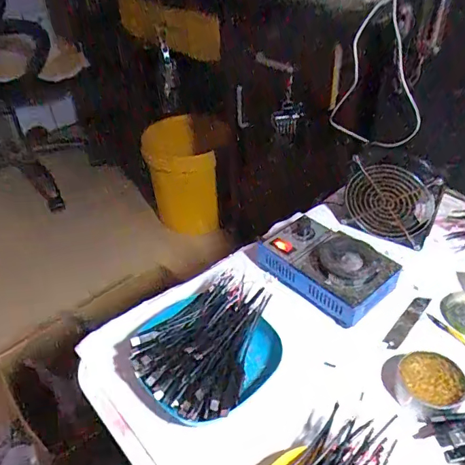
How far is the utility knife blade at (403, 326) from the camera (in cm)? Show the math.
Opposite edges: (423, 297), (387, 349)
Physical span ≈ 7.3 cm
Apparent span = √((423 − 387)² + (349 − 297)²) = 63 px
Focal length ≈ 450 px
Distance = focal length × physical span ÷ apparent span = 450 × 7.3 ÷ 63 = 52.1 cm
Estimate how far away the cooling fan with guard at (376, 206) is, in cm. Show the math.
Opposite edges: (327, 198), (428, 235)
Physical span ≈ 14.8 cm
Apparent span = √((428 − 327)² + (235 − 198)²) = 108 px
Distance = focal length × physical span ÷ apparent span = 450 × 14.8 ÷ 108 = 61.7 cm
